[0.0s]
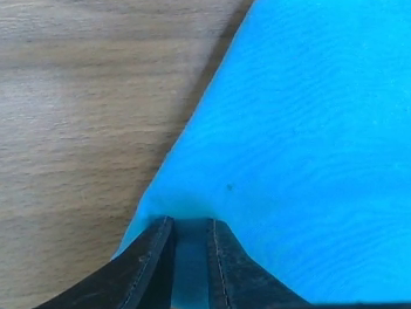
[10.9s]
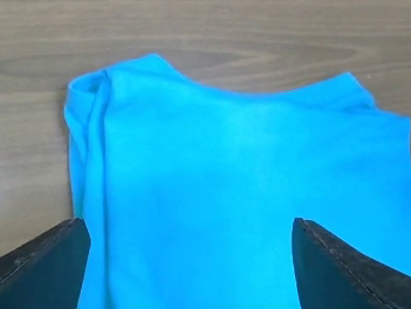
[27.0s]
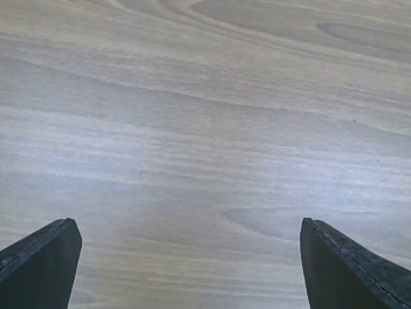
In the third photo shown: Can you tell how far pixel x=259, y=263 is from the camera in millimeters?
Roughly 318 millimeters

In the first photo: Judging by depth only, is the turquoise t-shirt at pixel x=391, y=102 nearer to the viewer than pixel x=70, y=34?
No

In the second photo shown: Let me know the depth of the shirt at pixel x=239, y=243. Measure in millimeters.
Roughly 283 millimeters

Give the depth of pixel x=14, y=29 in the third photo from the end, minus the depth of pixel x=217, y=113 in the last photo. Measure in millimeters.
-189 millimeters

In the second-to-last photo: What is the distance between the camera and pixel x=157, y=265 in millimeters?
Roughly 255 millimeters

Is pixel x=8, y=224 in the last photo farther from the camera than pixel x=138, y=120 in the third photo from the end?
Yes

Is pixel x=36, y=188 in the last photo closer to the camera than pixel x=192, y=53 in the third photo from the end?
No

